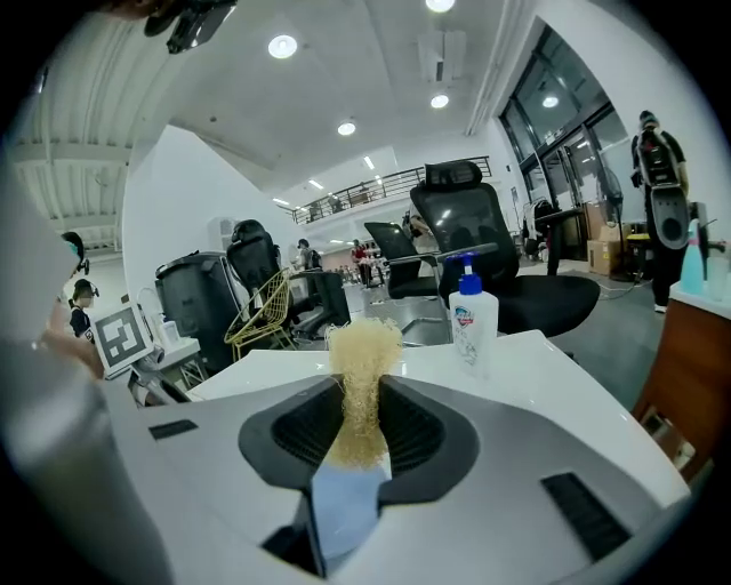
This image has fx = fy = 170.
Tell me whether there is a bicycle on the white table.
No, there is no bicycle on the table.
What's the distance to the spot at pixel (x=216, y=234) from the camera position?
6.7 feet
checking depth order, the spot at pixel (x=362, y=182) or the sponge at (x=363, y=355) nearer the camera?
the sponge at (x=363, y=355)
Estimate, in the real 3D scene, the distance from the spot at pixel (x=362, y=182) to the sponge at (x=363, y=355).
22.5 feet
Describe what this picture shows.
A fisheye view shows a gripper holding a pale yellow, spongy object over a white table with a pump bottle on it, in a large bright room with office chairs and people in the background.
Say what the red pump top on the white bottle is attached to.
The pump top on the white bottle is blue, not red.
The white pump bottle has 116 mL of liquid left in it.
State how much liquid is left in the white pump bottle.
116 mL
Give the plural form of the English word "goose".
Geese
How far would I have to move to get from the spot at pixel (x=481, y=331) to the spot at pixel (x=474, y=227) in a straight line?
2.5 feet
